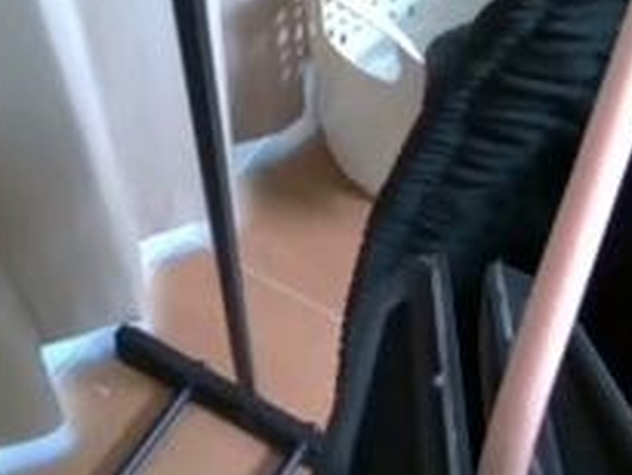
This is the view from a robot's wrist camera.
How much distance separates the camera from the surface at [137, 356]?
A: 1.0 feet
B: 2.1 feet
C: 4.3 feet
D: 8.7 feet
C
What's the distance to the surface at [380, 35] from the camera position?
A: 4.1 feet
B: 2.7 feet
A
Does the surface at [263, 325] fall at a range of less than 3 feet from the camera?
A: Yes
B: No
B
